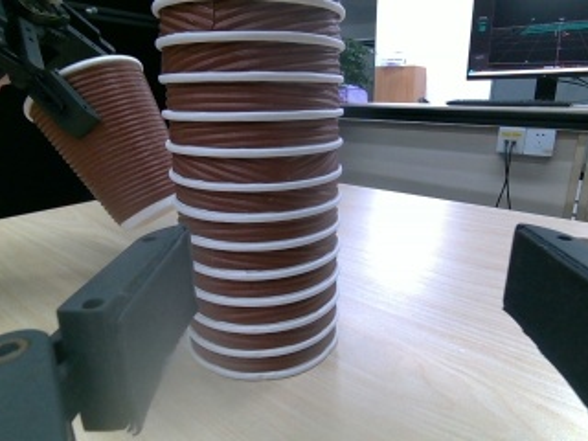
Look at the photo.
What's the as-the-crow-flies distance from point <350, 96> to point <480, 56>, in feet? Use a full sentence.
Answer:
The direct distance between point <350, 96> and point <480, 56> works out to 1.9ft.
Need to know if point <559, 146> is further from the camera than point <350, 96>. Reply YES or NO.
Answer:
NO
Checking: how far is point <407, 138> from my camera right now, in feet? Use a full sentence.
Answer:
The estimated depth of point <407, 138> from the camera is 5.2ft.
distance camera point <65, 260>
(in feet) Use a full sentence.
Answer:
From where the picture was taken, point <65, 260> is about 1.2ft away.
